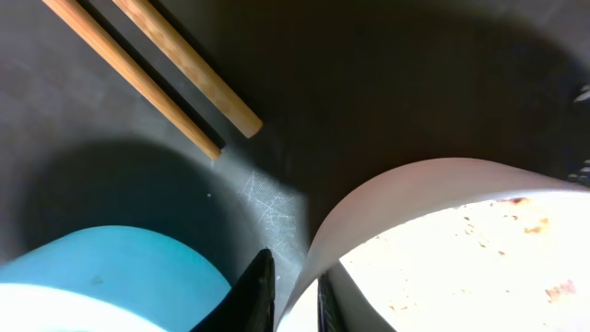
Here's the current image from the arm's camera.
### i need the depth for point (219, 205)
12.2 cm

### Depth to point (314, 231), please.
12.3 cm

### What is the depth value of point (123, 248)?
11.0 cm

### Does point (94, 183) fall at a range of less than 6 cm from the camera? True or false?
False

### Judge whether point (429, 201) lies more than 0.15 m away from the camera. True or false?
False

